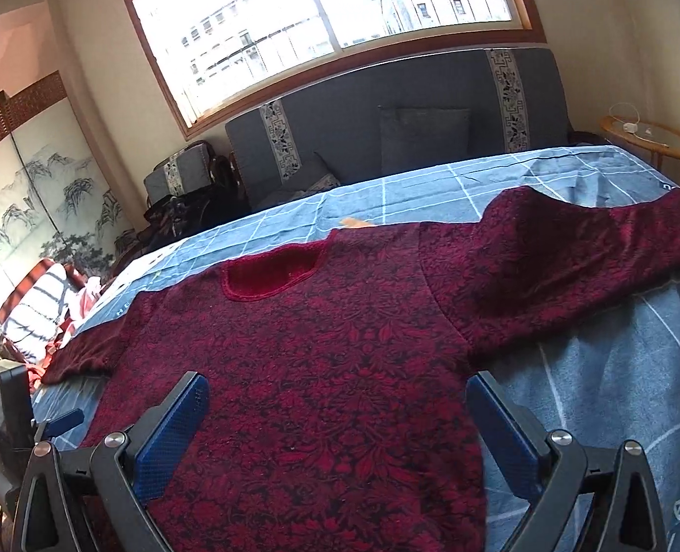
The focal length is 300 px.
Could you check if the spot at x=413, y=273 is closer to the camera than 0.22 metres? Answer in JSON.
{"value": false}
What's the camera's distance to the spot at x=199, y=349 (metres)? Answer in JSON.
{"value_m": 0.307}
